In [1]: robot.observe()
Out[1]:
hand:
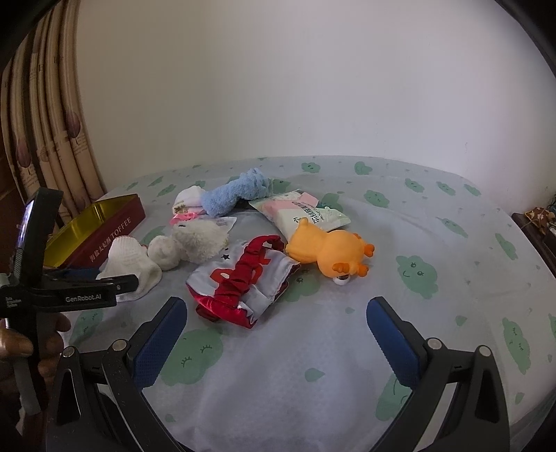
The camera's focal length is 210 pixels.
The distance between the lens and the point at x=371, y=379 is twelve centimetres.
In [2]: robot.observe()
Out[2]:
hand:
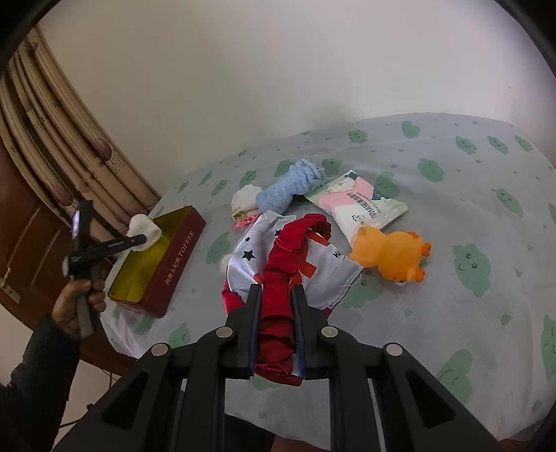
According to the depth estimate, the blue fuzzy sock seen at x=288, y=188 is thirty-one centimetres from the camera.
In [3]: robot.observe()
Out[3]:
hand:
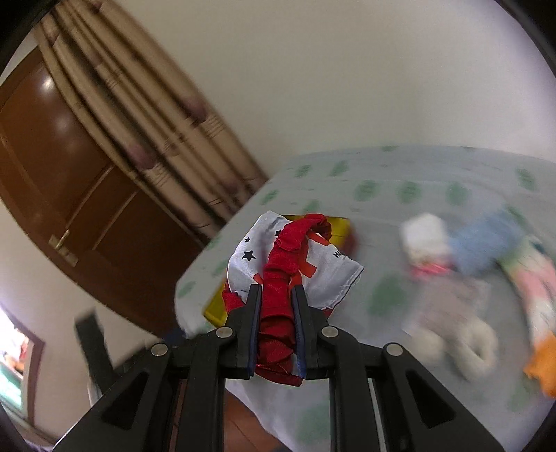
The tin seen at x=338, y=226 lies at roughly thirty-one centimetres from the camera.
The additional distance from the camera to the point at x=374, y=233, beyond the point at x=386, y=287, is seven centimetres.
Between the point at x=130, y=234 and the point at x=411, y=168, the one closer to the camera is the point at x=411, y=168.
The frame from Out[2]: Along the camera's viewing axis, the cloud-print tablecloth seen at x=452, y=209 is twenty-one centimetres out.
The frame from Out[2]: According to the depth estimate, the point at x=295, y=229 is thirteen centimetres from the camera.
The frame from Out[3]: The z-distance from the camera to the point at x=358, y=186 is forty-two centimetres.
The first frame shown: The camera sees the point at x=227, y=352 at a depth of fifteen centimetres.
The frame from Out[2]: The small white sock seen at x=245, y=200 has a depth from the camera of thirty-seven centimetres.
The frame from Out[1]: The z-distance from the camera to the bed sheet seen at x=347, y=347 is fourteen centimetres.
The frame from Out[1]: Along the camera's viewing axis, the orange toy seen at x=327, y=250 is nineteen centimetres out.
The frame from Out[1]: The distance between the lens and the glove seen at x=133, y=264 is twenty-one centimetres.
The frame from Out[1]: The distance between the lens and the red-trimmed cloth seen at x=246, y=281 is seventeen centimetres.
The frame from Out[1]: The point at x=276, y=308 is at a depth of eighteen centimetres.
